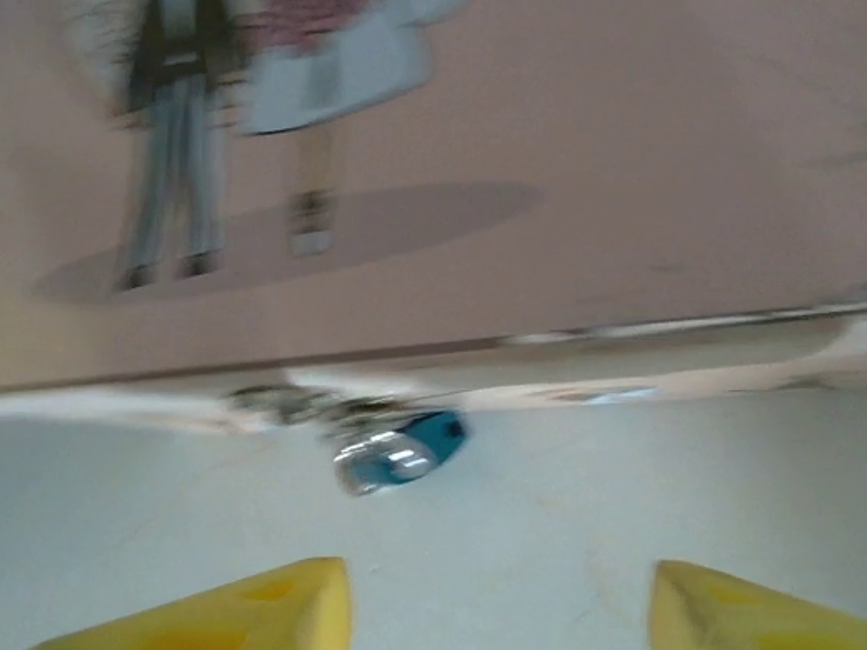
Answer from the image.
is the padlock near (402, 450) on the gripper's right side no
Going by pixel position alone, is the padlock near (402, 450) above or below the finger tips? above
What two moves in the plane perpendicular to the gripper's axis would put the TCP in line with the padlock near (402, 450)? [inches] left 1.0 inches, down 0.9 inches
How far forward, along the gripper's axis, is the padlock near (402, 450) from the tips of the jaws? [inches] 2.6 inches
